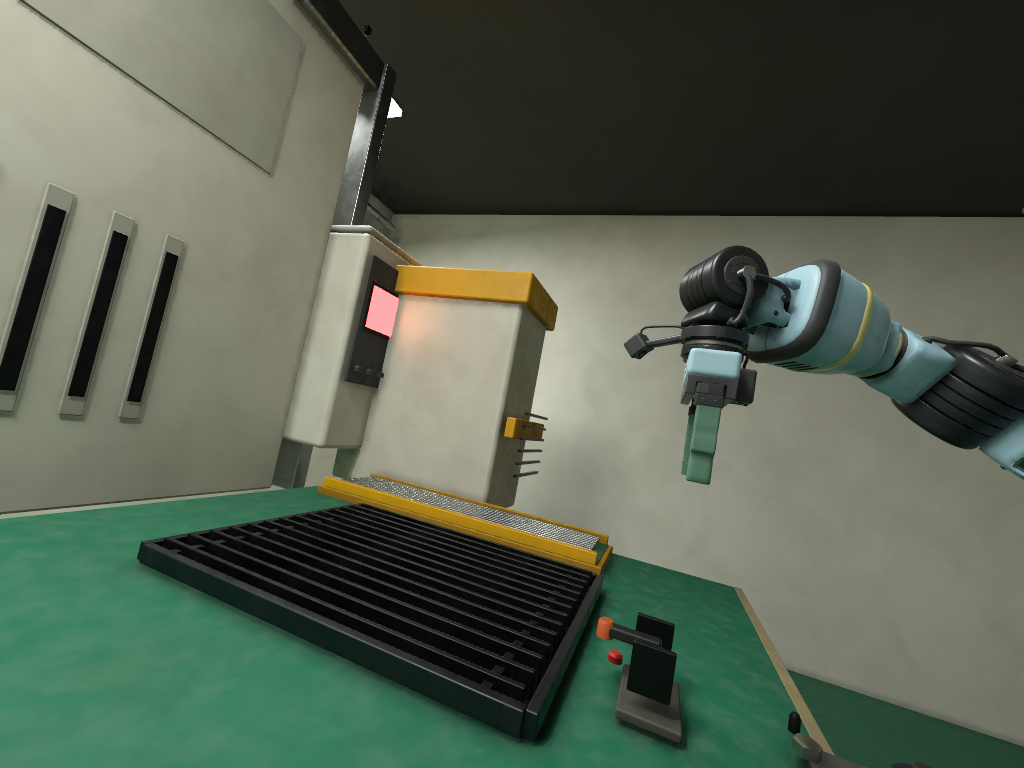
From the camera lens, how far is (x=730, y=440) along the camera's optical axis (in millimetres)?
3063

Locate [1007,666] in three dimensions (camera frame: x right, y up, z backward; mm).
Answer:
(2822, -1609, -2433)

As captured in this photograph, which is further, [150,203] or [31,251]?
[150,203]

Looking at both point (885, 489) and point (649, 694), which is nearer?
point (649, 694)

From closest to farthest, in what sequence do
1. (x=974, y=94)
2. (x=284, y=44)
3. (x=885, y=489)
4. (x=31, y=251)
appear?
(x=31, y=251)
(x=284, y=44)
(x=974, y=94)
(x=885, y=489)

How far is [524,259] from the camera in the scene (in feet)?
12.51

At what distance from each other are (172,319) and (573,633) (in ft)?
4.67

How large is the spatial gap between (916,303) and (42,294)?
4.21 meters

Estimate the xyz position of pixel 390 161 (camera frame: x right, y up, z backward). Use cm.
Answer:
(-98.1, 179.7, -344.9)

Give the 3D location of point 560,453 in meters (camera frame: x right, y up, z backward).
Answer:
(0.392, -0.562, -3.456)

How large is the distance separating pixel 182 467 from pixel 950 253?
4335 mm

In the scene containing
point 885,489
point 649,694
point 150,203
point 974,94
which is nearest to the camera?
point 649,694

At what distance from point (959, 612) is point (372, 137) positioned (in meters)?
4.13

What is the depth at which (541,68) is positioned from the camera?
228.2cm

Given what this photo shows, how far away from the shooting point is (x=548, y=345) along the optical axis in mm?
3622

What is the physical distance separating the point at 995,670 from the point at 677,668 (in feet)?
10.38

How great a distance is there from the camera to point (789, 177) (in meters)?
2.76

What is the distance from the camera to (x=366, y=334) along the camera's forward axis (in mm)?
1797

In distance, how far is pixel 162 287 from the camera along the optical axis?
4.137 ft

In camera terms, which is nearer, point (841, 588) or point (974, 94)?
point (974, 94)

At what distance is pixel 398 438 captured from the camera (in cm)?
184.6

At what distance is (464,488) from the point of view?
1.71 metres

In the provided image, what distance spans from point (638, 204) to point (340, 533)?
10.758 feet
